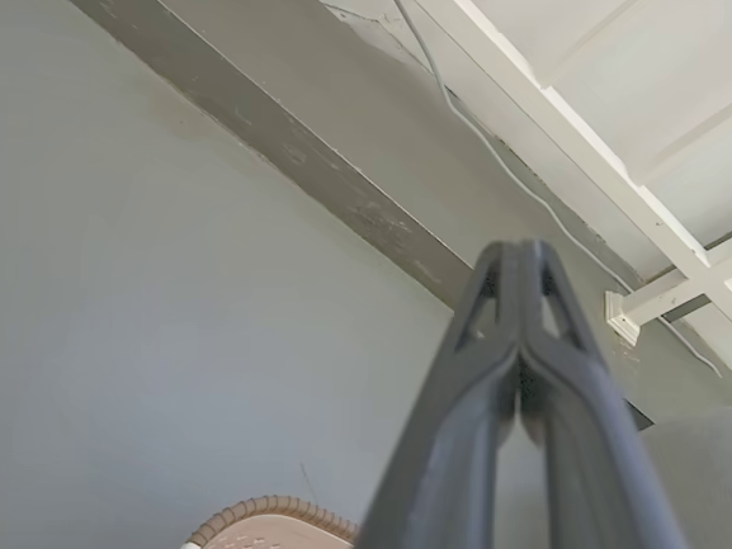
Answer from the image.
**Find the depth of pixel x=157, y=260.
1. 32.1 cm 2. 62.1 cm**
2

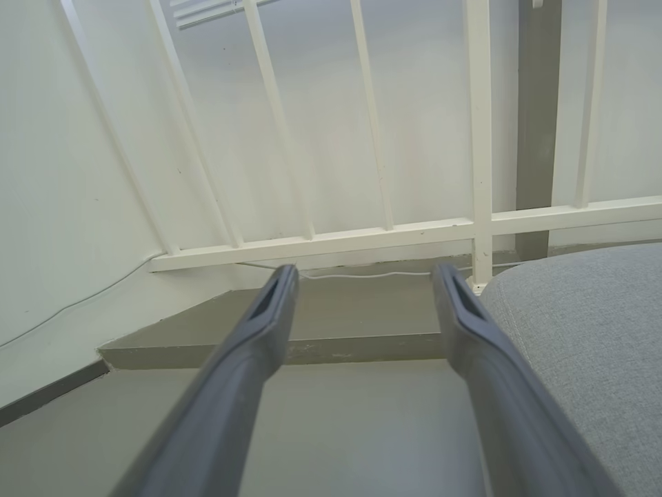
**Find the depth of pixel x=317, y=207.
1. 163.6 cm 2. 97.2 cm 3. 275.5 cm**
2

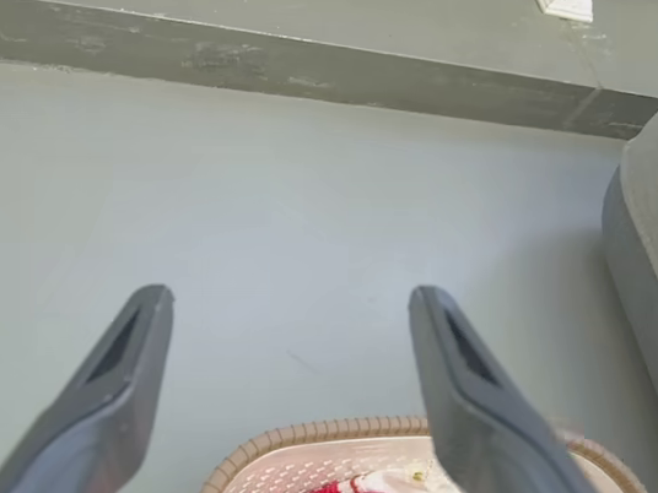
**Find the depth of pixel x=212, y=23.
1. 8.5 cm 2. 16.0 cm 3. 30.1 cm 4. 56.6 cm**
4

